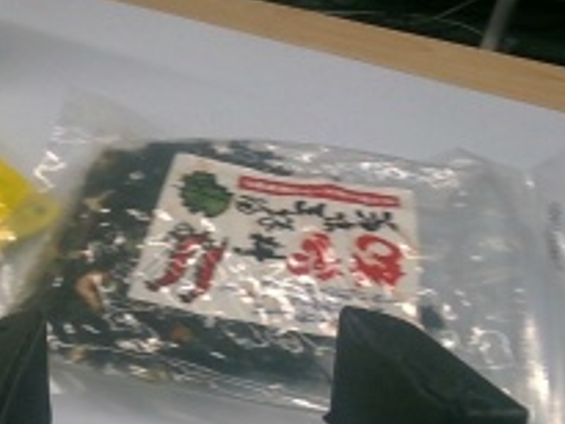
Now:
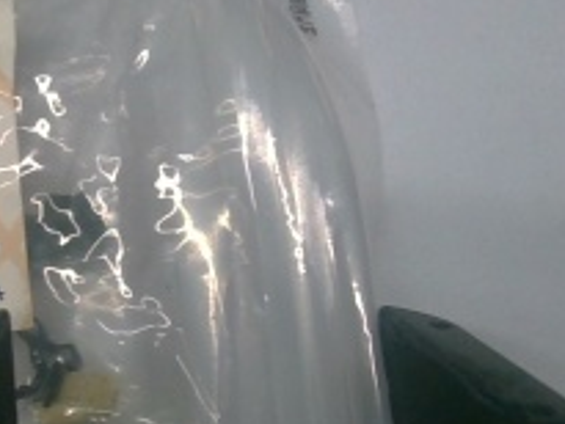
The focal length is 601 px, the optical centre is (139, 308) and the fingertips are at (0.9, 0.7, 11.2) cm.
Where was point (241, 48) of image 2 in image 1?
[528, 268]
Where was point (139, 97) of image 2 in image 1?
[474, 274]
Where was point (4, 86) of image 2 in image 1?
[413, 249]
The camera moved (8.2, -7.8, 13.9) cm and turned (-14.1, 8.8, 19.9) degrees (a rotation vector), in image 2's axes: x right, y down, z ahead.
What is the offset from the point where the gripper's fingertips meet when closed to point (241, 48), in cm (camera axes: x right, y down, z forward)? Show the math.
Match in image 1: (528, 268)
Lens distortion: too large to triangulate
Depth ≈ 10.3 cm
Right of the camera = (x - centre x) * depth / focal length = (241 - 139) * 10.3 / 601 = 1.7 cm
Down from the camera = (y - centre y) * depth / focal length = (48 - 308) * 10.3 / 601 = -4.5 cm
From the fingertips = (right, down, depth) - fingertips = (1.7, -4.5, 10.3) - (0.9, 0.7, 11.2) = (0.8, -5.2, -0.9) cm
Between the fingers? no
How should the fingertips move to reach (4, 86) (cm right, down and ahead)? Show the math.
Match in image 1: (413, 249)
Lens distortion: small
Without the rotation = (413, 249) rotated by (14.1, -8.8, -19.9) degrees = (263, 25)
Parallax in x = 263 - 4 = 259 px
Pixels from centre = 263 - 139 = 124 px
Depth = (focal length * move right - pixels from centre * move ahead) / parallax = (601 * 8.2 - 124 * 13.9) / 259 = (4928.2 - 1723.6) / 259 = 3204.6 / 259 = 12.4 cm
Right of the camera = (x - centre x) * depth / focal length = (4 - 139) * 12.4 / 601 = -2.8 cm
Down from the camera = (y - centre y) * depth / focal length = (86 - 308) * 12.4 / 601 = -4.6 cm
From the fingertips = (right, down, depth) - fingertips = (-2.8, -4.6, 12.4) - (0.9, 0.7, 11.2) = (-3.7, -5.3, 1.2) cm
Between the fingers? no
